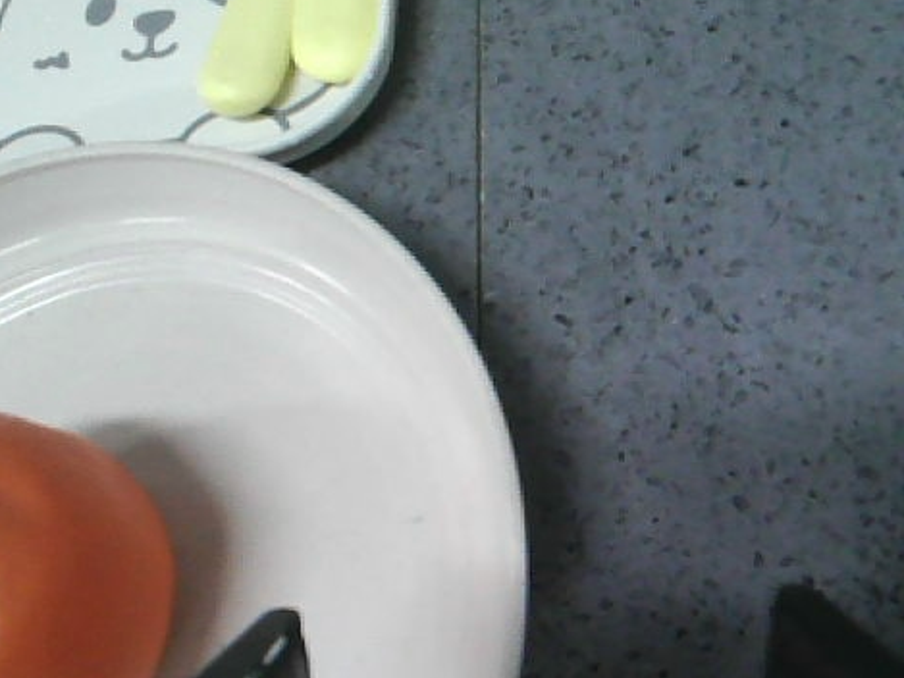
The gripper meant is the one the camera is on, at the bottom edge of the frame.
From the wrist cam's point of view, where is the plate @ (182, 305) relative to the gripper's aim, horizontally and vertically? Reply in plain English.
For the TCP to aim directly at the plate @ (182, 305), the required in-plane correction is 3.3 inches to the left and 0.6 inches up.

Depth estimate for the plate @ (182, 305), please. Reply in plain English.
As far as I can tell, the plate @ (182, 305) is 8.6 inches from the camera.

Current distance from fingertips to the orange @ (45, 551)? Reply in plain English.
The distance separating the orange @ (45, 551) from the fingertips is 3.7 inches.

